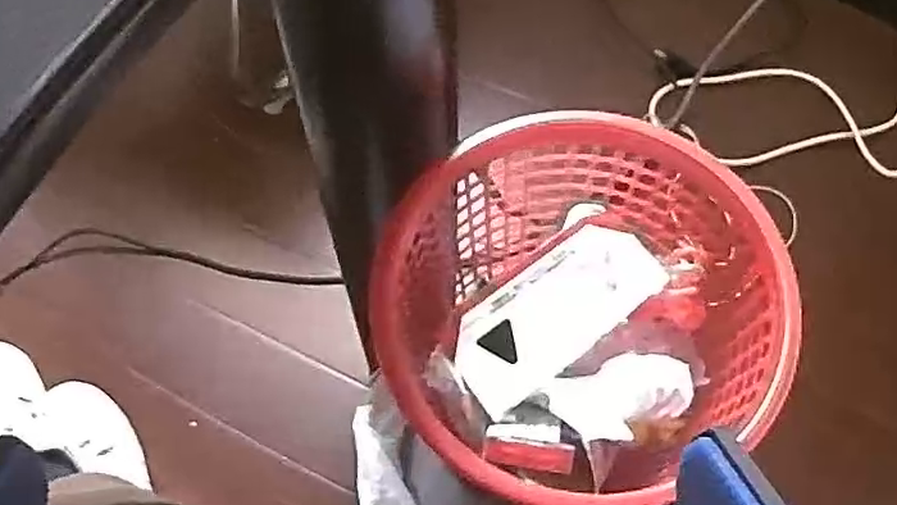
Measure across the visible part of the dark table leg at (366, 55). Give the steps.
True size: about 8.1 cm
Endpoints: (288, 58), (456, 52)
Size in pixels = sqrt((456 - 288)^2 + (58 - 52)^2) = 168 px
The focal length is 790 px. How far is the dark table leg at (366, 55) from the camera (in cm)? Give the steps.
Depth = focal length * true size / size in pixels = 790 * 8.1 / 168 = 38.1 cm
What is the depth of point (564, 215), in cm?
44.6
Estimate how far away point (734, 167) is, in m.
0.86
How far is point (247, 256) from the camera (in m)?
0.86
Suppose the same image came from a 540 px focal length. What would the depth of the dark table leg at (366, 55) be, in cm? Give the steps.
Depth = focal length * true size / size in pixels = 540 * 8.1 / 168 = 26.0 cm
